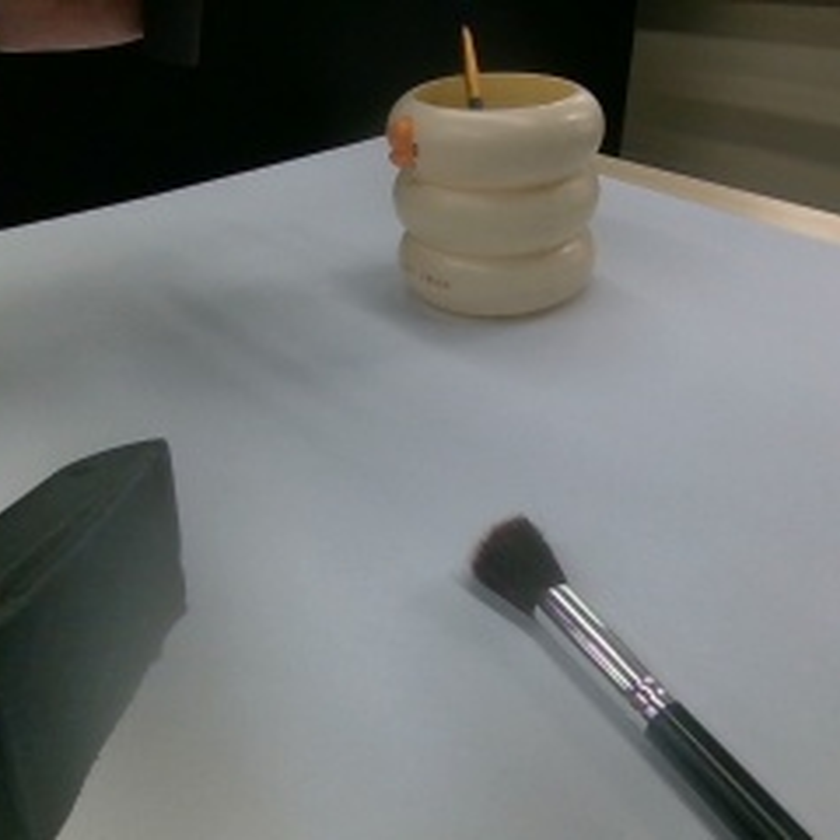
### Should someone behind the camera, looking the same way, grab the silver ferrule with their left or right hand if they want to reach across their body?
left

### Would `dist(the silver ferrule) < dist(the cup)` evaluate to true, with dist measured from the camera?
yes

### Assuming the cup and the silver ferrule were identical in real size, which would cover more pixels, the silver ferrule or the cup?
the silver ferrule

### To push the silver ferrule off the farther of the photo's left and right edges, which side of it do I poke, left or right?
right

